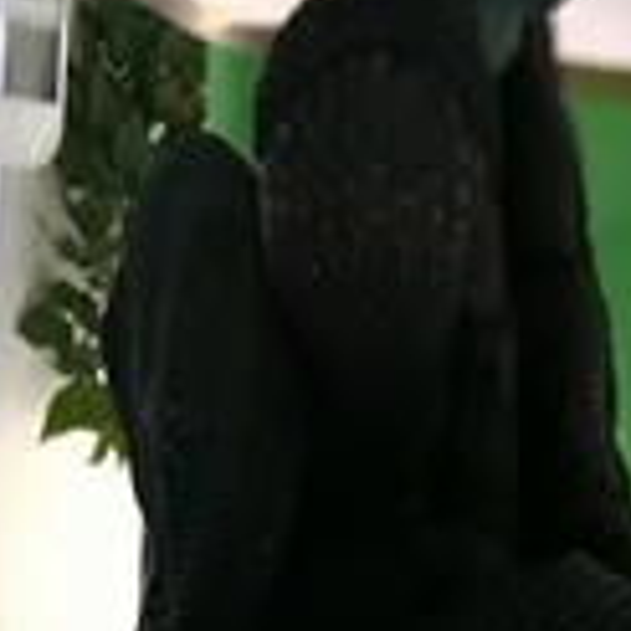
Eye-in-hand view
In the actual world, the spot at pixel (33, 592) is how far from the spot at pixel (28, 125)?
1.11 metres.
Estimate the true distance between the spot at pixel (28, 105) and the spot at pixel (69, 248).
0.39 metres.
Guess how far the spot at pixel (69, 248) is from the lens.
2.59 metres.
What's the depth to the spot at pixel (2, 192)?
2.40 metres.
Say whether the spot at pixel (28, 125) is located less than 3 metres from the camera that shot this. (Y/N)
Y.
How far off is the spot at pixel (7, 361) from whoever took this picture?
2.48 metres.
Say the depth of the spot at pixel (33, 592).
2.66 metres.
